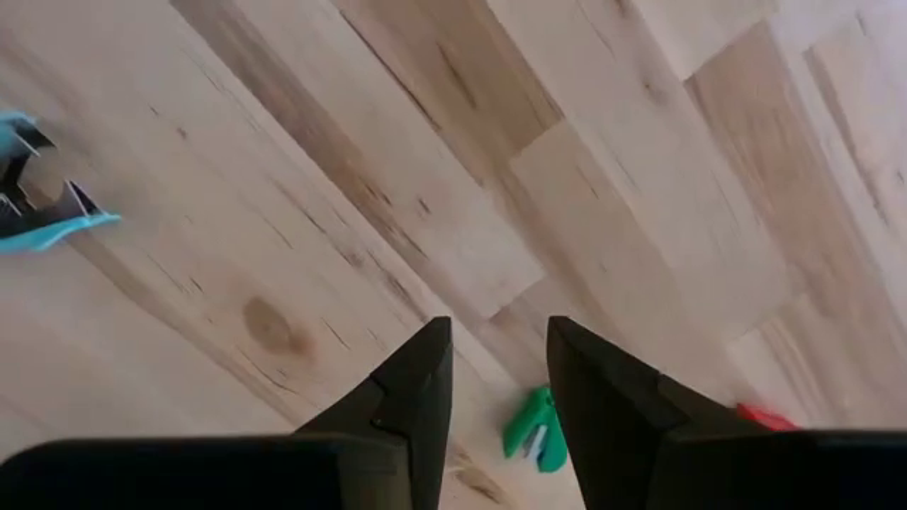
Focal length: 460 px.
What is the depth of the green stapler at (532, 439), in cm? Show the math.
Physical size ≈ 3.2 cm
Edges: (522, 402), (541, 472)
Size in the image = √((541 − 522)² + (472 − 402)²) = 73 px
Distance from the camera = focal length × physical size ÷ size in the image = 460 × 3.2 ÷ 73 = 20.2 cm
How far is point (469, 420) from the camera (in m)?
0.221
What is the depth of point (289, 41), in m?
0.165
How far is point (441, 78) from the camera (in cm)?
17.3
